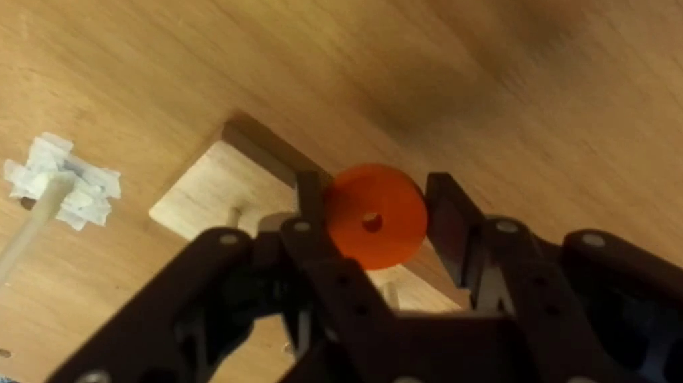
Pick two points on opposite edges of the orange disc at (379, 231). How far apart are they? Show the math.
True span ≈ 3.5 cm
Edge pixels: (363, 165), (388, 267)
Span in pixels = √((388 − 363)² + (267 − 165)²) = 105 px
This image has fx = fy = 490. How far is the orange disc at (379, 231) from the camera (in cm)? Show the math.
Depth = focal length × true span ÷ span in pixels = 490 × 3.5 ÷ 105 = 16.3 cm
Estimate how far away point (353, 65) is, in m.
0.17
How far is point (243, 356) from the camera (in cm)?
28.1
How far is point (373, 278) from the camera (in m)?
0.23
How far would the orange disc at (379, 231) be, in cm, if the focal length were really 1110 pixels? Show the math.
Depth = focal length × true span ÷ span in pixels = 1110 × 3.5 ÷ 105 = 37.0 cm
